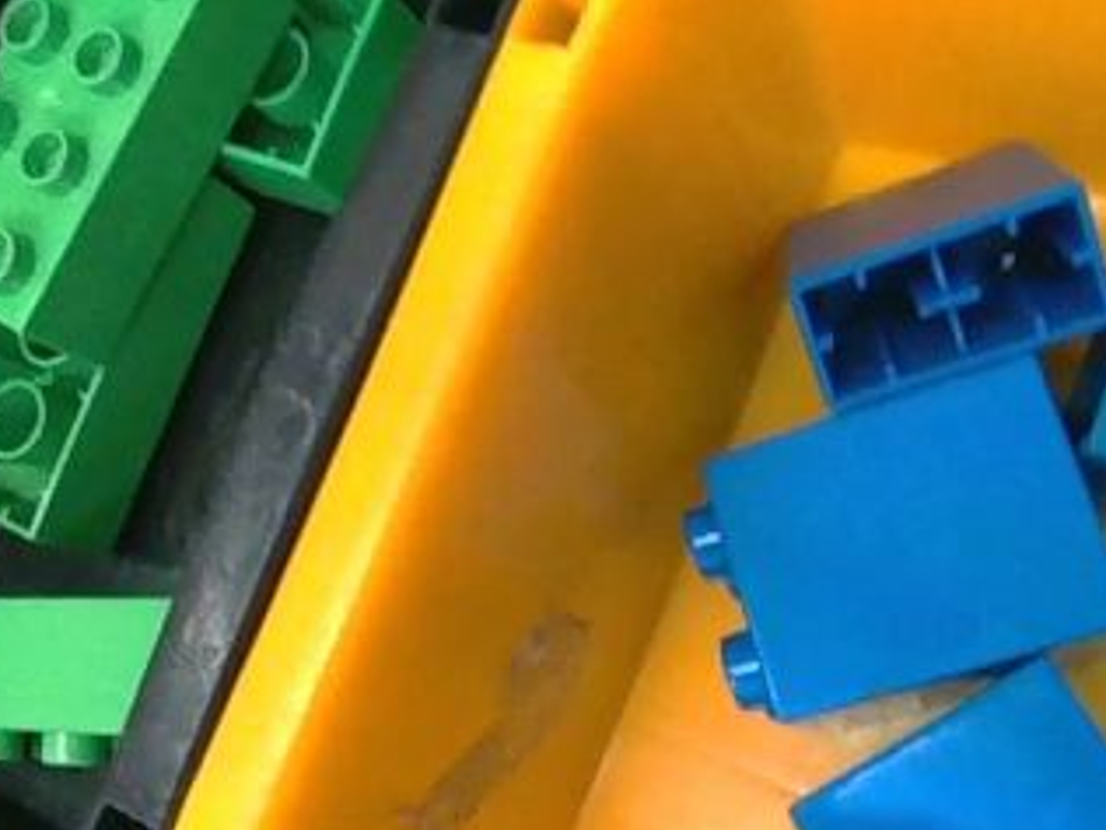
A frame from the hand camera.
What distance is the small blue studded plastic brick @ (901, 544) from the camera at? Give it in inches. 5.9 in
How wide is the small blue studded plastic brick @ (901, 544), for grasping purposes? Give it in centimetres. 3.8 cm
